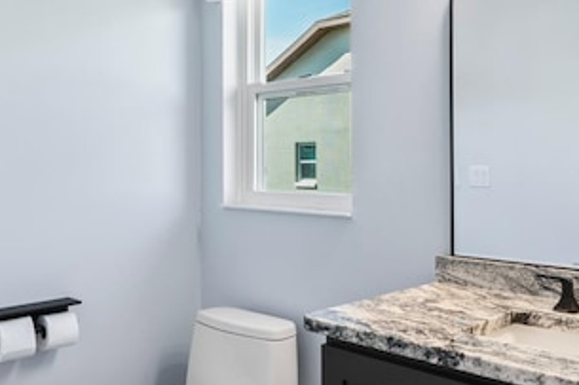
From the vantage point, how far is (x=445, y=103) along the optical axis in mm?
1865

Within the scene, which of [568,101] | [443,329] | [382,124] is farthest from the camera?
[382,124]

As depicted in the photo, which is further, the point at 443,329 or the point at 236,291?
the point at 236,291

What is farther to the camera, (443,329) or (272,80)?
(272,80)

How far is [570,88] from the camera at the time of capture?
161 cm

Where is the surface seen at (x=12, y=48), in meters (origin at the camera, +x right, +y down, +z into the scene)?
(-0.91, -0.48, 2.12)

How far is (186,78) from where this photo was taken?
2.63 metres

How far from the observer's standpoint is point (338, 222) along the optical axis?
218 cm

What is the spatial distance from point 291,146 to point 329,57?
0.38m

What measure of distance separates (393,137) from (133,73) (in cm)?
106

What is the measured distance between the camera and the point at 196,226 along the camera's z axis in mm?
2708

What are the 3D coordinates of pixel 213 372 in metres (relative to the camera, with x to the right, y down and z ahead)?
(-0.26, 0.62, 2.27)

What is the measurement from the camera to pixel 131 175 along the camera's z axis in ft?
8.09

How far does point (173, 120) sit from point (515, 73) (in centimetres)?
139

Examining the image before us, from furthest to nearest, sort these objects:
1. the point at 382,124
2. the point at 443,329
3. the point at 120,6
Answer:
the point at 120,6
the point at 382,124
the point at 443,329

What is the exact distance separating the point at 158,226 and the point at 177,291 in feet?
0.93

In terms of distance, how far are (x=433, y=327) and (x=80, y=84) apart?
1.56m

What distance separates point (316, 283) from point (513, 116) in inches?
35.6

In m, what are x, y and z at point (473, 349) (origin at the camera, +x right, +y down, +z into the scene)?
(0.33, 0.28, 1.19)

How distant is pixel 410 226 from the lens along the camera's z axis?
1.96m

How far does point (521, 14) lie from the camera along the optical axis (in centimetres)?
170

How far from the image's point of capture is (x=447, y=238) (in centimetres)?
187

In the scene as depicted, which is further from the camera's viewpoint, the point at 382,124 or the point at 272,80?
the point at 272,80
